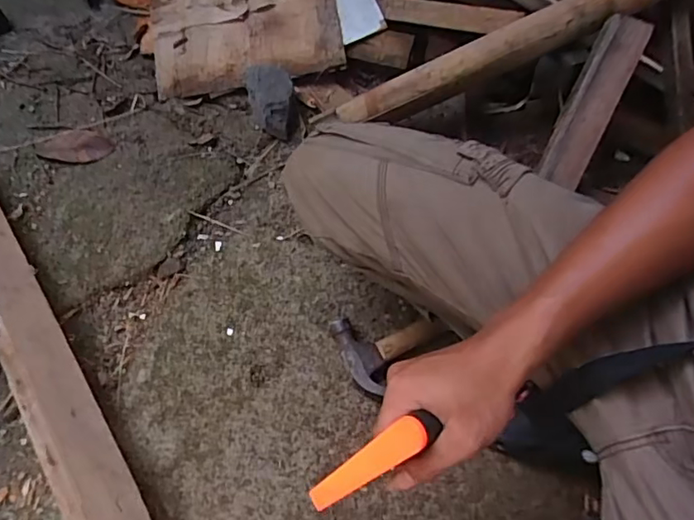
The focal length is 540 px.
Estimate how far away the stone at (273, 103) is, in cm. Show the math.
Endpoints: (273, 64), (273, 138)
True size ≈ 12.3 cm
Size in the image = 138 - 64 = 74 px
Depth = focal length × true size / size in the image = 540 × 12.3 / 74 = 89.8 cm
